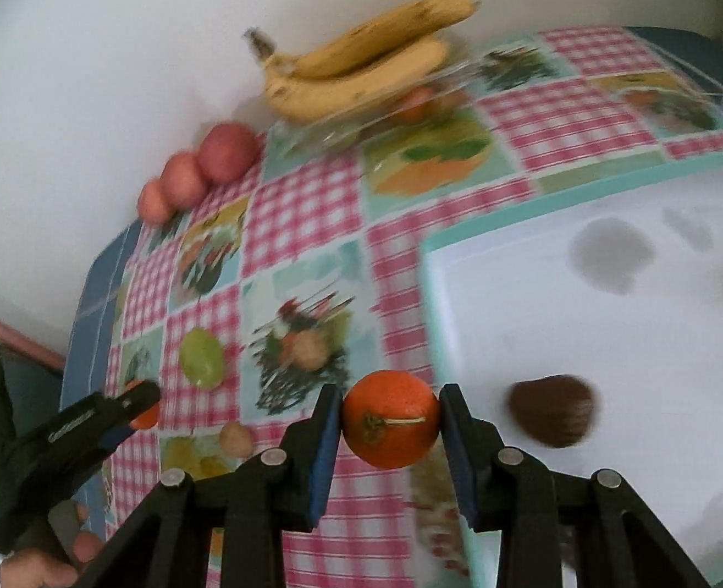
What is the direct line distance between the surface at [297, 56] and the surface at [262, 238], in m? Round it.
0.18m or so.
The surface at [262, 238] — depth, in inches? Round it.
Estimated at 12in.
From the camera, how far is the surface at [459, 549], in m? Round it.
It's 0.14m away.
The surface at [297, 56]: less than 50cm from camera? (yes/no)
Yes.
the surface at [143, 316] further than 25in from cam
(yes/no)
No.
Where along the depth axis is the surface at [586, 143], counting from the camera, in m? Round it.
Approximately 0.19m.
